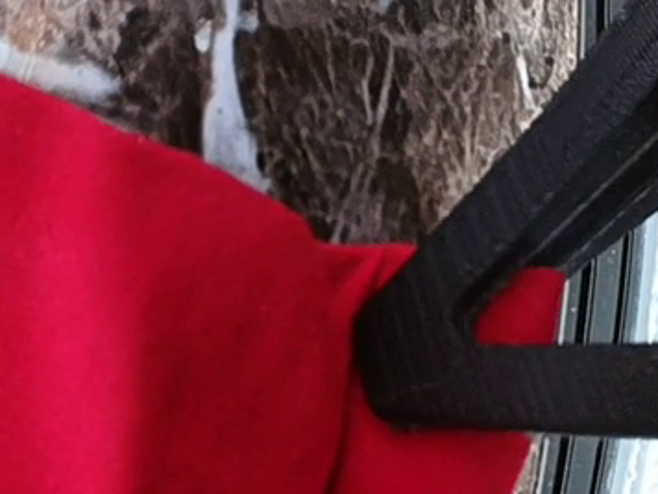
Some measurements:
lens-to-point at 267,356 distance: 7.1 cm.
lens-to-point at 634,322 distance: 18.0 cm.
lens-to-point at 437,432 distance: 7.6 cm.
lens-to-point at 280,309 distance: 7.2 cm.
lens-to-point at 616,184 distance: 7.4 cm.
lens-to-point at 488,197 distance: 7.4 cm.
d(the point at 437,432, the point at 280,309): 2.5 cm.
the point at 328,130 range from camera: 8.5 cm.
